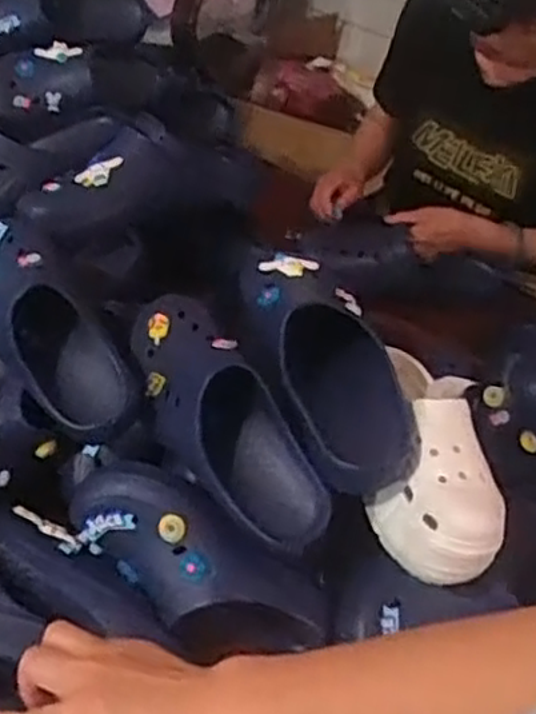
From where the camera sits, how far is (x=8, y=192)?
1067 millimetres

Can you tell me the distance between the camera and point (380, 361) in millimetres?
841

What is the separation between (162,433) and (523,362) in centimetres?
42.4

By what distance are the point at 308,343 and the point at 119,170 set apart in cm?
34.1

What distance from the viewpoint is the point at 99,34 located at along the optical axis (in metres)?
1.249

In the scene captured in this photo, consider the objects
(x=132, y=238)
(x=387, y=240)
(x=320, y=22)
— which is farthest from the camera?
(x=320, y=22)

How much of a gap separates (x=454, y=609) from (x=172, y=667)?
0.374 m

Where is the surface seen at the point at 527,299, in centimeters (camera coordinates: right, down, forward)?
(39.7, -9.1, 133.0)

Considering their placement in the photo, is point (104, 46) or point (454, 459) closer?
point (454, 459)

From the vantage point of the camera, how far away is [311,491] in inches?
31.41

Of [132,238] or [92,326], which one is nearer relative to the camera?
[92,326]

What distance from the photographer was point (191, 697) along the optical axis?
0.510 m

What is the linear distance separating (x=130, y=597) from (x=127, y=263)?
0.391 m

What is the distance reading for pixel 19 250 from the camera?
0.865 meters

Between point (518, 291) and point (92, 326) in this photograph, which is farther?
point (518, 291)

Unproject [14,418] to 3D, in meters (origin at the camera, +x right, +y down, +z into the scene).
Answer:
(-0.261, 0.062, 0.878)

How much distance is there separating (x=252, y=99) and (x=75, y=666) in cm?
182.9

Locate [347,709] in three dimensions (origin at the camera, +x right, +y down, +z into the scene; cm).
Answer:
(4.2, 18.7, 48.5)

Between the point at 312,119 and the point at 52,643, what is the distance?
67.00 inches

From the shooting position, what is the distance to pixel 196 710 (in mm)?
505

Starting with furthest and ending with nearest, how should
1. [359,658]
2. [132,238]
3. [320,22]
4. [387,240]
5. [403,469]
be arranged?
1. [320,22]
2. [387,240]
3. [132,238]
4. [403,469]
5. [359,658]

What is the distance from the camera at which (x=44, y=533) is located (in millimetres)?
882

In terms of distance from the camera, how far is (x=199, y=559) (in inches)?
31.66
